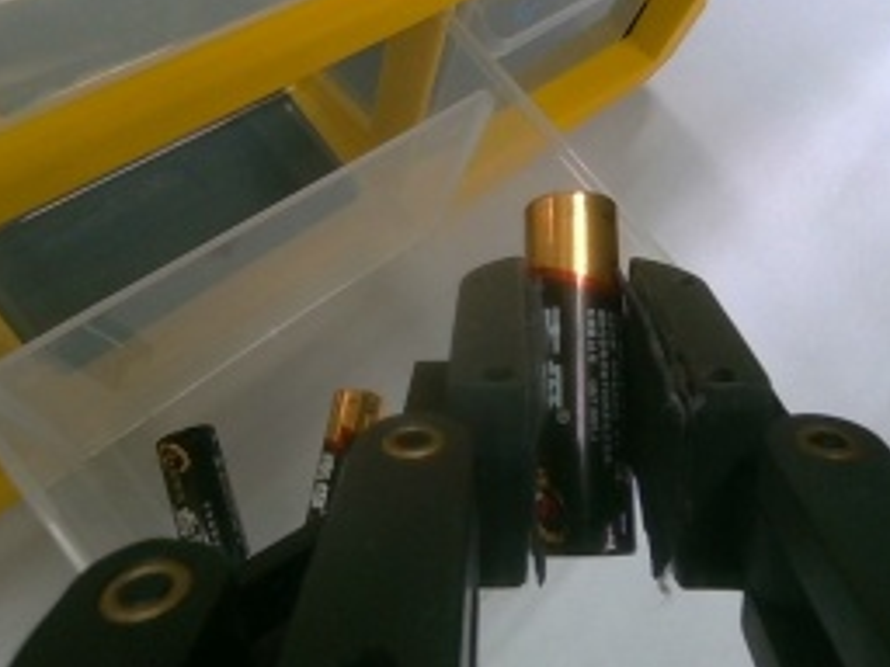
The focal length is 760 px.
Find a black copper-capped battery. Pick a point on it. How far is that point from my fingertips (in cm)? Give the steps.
Where the fingertips would meet: pixel (568, 328), depth ≈ 11.4 cm
Black copper-capped battery: pixel (582, 481), depth ≈ 8.4 cm
Ahead = object depth - fingertip depth = 8.4 - 11.4 = -3.0 cm
Right of the fingertips ≈ -0.1 cm
Down from the fingertips ≈ 1.5 cm
Straight-line distance = √(ahead² + right² + down²) = √((-3.0)² + (-0.1)² + 1.5²) = 3.4 cm
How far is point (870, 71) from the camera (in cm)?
36.4
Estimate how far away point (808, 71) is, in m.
0.352
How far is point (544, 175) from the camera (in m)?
0.285
